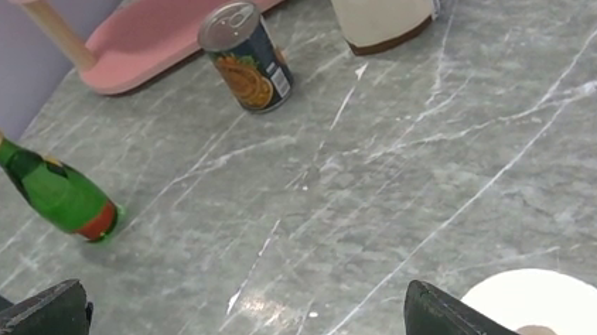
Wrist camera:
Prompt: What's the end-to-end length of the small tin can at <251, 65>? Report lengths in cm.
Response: around 12.5 centimetres

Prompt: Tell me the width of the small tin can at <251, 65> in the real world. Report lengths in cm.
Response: around 6.4 centimetres

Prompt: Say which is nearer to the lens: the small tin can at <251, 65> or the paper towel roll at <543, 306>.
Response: the paper towel roll

